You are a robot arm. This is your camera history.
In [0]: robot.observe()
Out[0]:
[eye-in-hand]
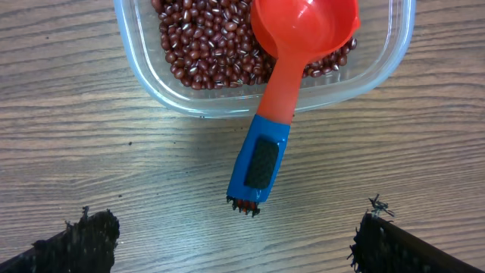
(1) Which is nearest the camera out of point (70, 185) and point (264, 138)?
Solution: point (264, 138)
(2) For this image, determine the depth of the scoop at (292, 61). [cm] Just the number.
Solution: 13.7
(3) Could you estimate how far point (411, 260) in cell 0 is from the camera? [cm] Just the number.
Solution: 6.8
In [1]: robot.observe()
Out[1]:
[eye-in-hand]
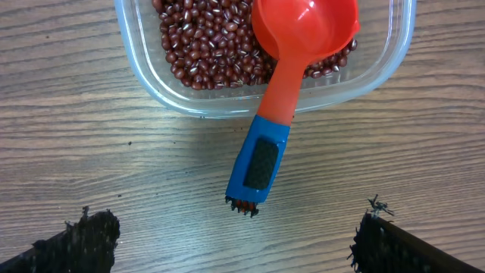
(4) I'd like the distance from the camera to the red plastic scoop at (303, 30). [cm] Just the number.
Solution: 14.1
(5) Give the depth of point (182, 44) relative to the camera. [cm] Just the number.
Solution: 16.5
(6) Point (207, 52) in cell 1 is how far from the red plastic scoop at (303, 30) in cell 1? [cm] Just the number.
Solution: 6.4
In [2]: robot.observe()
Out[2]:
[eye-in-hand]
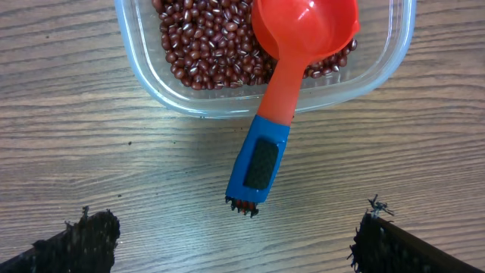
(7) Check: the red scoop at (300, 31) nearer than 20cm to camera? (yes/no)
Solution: Yes.
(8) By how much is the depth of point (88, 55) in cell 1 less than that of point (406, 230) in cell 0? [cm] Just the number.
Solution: 6.4
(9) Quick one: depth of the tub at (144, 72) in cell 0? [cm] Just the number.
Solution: 13.2
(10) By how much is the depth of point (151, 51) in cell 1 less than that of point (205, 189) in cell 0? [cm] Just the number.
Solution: 7.6
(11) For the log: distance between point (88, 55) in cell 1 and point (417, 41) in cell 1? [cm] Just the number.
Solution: 27.7
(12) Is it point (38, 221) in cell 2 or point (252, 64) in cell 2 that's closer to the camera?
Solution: point (252, 64) in cell 2
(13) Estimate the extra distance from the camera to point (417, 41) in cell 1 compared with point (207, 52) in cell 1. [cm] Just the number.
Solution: 4.7
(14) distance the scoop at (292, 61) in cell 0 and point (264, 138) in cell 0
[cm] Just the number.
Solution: 4.5
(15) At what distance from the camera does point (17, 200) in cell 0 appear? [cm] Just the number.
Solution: 21.7
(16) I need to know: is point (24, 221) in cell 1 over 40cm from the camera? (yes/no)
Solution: No.
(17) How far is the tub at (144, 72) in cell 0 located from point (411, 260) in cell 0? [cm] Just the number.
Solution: 13.7
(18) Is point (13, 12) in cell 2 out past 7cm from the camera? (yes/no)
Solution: Yes.
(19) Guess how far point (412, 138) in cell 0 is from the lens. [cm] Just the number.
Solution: 23.4
